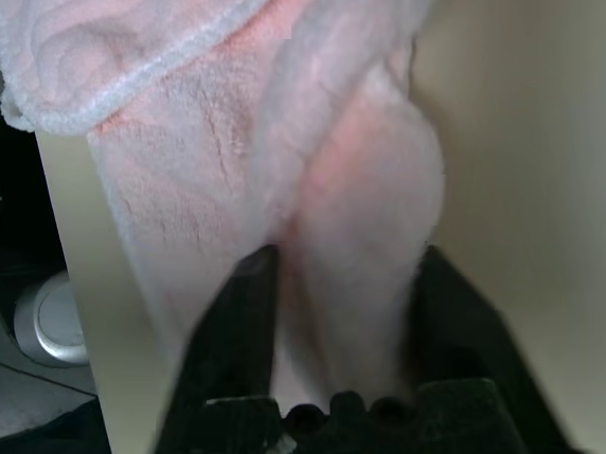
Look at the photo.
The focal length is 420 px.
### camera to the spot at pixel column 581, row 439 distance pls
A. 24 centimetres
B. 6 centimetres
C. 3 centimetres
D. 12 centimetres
D

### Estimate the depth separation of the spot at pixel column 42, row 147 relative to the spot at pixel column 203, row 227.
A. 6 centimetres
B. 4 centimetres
B

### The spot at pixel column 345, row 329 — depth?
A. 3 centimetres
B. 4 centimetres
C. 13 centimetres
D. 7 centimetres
C

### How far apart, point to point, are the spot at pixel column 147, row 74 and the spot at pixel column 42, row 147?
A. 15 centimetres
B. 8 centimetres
B

